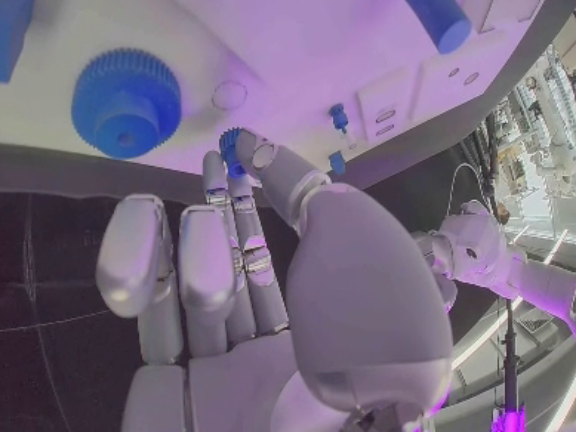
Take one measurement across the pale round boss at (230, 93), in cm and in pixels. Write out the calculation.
Actual size: about 2.0 cm
Edges: (217, 107), (241, 84)
Size in pixels = sqrt((241 - 217)^2 + (107 - 84)^2) = 33 px
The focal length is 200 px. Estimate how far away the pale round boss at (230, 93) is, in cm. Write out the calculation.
Distance = focal length * actual size / size in pixels = 200 * 2.0 / 33 = 12.1 cm
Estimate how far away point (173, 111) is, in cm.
9.3
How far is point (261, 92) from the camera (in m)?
0.126
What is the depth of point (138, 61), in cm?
6.3
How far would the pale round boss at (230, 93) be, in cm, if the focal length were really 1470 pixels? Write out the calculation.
Distance = focal length * actual size / size in pixels = 1470 * 2.0 / 33 = 89.1 cm
